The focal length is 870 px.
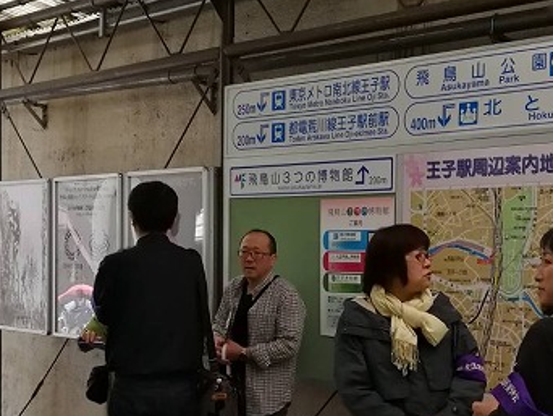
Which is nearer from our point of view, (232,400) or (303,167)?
(232,400)

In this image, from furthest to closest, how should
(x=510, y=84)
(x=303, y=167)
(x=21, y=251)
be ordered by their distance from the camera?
(x=21, y=251) → (x=303, y=167) → (x=510, y=84)

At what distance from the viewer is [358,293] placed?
14.1 ft

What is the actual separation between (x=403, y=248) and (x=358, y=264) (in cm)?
157

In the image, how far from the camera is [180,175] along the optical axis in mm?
5557

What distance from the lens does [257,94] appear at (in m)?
4.85

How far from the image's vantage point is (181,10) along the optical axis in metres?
6.00

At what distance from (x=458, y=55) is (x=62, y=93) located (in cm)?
375

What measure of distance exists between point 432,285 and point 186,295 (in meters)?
1.12

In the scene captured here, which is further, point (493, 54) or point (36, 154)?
point (36, 154)

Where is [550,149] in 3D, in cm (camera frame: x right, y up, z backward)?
(114, 24, -356)

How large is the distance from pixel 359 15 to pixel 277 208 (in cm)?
120

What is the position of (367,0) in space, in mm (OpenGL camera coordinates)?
(515, 1152, -4927)

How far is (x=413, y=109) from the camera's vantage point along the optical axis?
4067 mm

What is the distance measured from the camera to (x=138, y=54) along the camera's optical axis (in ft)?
21.2

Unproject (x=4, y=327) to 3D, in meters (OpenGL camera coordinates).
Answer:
(-2.10, -0.93, -6.90)

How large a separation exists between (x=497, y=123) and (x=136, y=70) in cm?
299

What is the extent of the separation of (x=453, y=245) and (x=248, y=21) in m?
2.37

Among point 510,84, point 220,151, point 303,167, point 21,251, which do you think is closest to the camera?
point 510,84

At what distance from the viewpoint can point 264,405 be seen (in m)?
4.36

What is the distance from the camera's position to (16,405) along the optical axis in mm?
7431

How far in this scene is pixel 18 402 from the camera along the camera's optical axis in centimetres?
742
